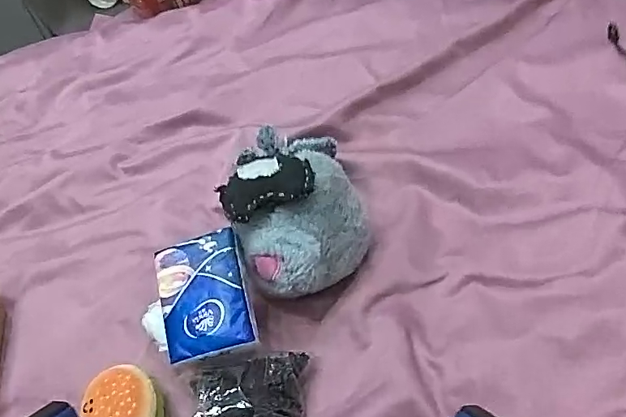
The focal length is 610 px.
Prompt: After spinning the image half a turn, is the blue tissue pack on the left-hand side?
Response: No

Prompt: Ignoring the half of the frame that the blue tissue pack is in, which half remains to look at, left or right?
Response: Right

